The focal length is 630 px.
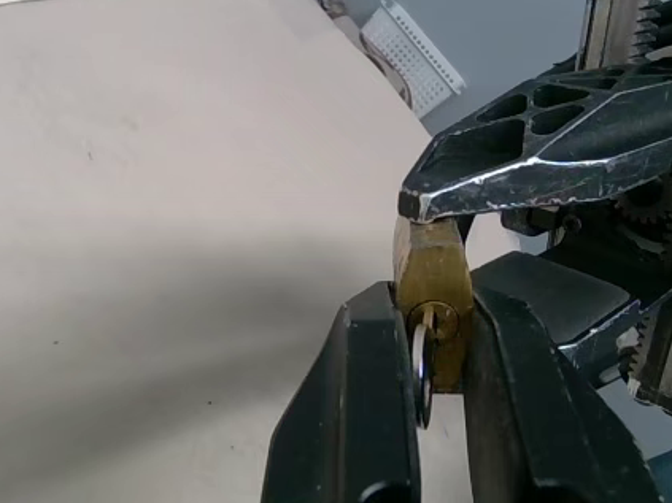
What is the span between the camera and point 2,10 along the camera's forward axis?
0.298m

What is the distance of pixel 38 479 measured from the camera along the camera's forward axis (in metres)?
0.188

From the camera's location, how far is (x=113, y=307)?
247mm

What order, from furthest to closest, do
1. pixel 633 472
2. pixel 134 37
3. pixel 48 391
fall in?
1. pixel 134 37
2. pixel 48 391
3. pixel 633 472

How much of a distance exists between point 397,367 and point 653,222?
8.8cm

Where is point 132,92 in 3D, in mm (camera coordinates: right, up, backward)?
(-107, 84, -337)

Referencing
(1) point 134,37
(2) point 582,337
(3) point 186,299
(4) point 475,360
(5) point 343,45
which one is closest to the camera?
(4) point 475,360

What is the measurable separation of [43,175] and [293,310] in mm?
133

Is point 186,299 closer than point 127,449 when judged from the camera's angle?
No

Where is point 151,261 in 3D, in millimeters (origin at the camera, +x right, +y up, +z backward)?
(-80, -4, -276)

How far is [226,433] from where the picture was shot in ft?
0.815

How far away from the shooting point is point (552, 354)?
74mm

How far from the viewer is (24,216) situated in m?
0.241

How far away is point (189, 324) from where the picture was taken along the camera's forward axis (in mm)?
271

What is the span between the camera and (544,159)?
0.296 feet

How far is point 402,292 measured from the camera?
9.0 cm

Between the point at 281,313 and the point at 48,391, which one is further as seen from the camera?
the point at 281,313

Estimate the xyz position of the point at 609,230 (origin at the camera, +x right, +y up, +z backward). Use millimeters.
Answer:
(62, 5, -139)

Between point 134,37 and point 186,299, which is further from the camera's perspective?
point 134,37

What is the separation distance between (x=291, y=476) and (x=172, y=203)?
261 millimetres

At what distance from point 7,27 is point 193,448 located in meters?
0.210

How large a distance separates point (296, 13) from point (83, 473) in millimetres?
487

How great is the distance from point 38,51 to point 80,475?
203mm
